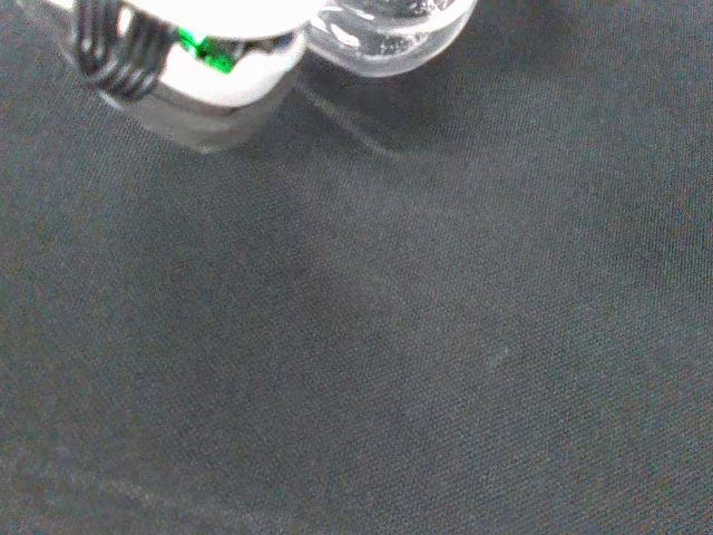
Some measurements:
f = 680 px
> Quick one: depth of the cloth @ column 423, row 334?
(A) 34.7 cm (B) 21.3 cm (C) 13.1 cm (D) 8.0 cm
C
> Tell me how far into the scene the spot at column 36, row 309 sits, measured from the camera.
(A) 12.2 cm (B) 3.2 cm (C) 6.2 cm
A
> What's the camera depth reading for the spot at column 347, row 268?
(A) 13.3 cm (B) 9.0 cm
A
